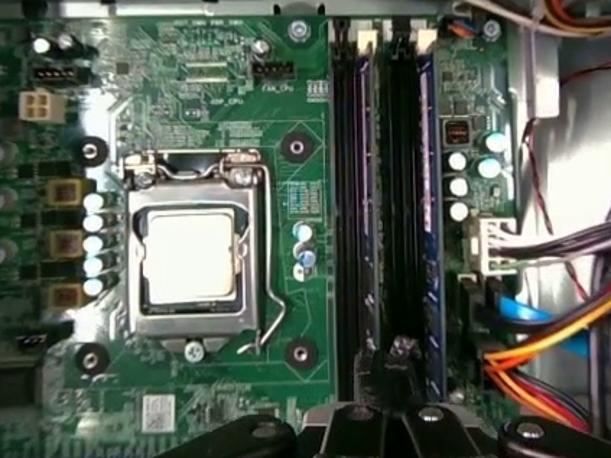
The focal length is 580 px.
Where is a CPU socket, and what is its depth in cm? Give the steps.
Location: (195, 218)
Edges: (195, 150), (195, 337)
Apparent span = 337 - 150 = 187 px
True span ~ 6.7 cm
Distance from the camera = focal length * true span / apparent span = 580 * 6.7 / 187 = 20.8 cm
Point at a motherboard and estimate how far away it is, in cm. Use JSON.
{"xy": [159, 221], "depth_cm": 20.3}
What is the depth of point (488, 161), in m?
0.209
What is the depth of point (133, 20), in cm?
21.2
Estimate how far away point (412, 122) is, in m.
0.204
